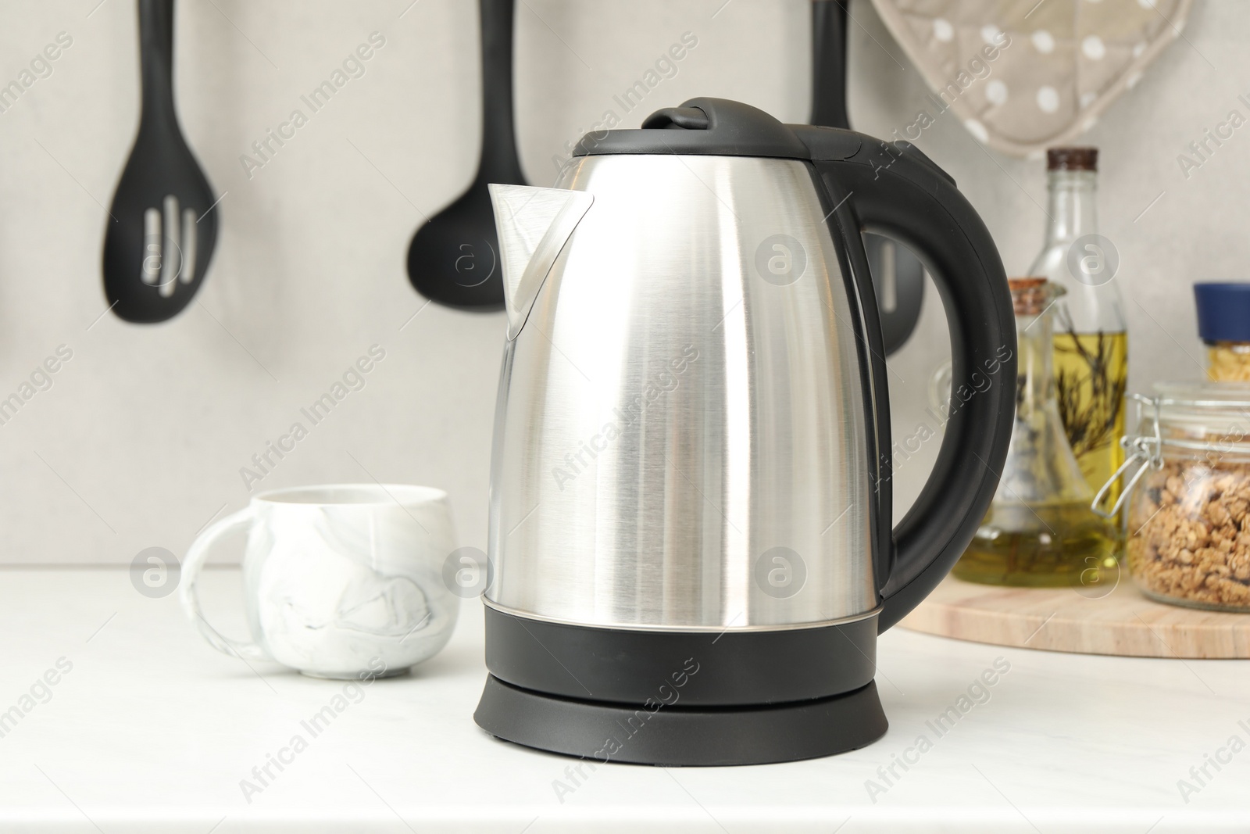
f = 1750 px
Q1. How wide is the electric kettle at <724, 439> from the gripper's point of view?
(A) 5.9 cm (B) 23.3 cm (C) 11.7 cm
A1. (B) 23.3 cm

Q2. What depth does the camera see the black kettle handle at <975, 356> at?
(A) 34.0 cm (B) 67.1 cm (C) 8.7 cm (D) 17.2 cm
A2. (B) 67.1 cm

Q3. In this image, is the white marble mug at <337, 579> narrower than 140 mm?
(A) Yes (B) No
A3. (A) Yes

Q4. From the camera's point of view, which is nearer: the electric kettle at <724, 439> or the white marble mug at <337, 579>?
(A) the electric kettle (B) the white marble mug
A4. (A) the electric kettle

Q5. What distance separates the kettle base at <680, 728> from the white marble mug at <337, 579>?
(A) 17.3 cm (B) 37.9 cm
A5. (A) 17.3 cm

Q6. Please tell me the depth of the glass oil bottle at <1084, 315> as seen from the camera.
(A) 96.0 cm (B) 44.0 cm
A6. (A) 96.0 cm

